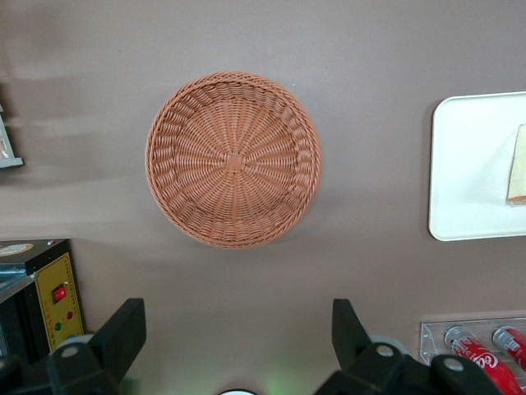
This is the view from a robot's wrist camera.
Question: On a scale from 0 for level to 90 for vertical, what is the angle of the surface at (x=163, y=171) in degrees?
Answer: 55 degrees

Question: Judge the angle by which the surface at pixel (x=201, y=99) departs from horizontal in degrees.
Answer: 58 degrees

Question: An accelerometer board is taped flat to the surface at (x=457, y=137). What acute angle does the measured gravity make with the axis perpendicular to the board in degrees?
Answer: 0 degrees

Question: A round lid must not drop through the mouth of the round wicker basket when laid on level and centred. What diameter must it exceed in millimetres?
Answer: 272mm

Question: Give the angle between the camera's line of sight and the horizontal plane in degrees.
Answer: 78 degrees

